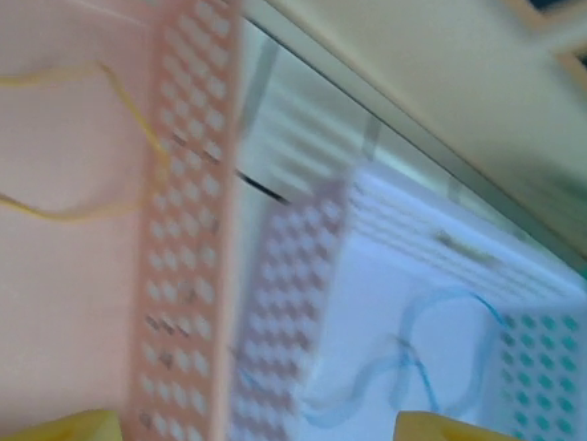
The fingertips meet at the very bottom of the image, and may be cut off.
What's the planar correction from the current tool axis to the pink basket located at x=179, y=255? The sideways and vertical offset from the gripper's axis to the pink basket located at x=179, y=255 is 3.4 centimetres left and 4.0 centimetres down.
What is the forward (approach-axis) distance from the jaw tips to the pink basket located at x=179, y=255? It's 14.5 centimetres.
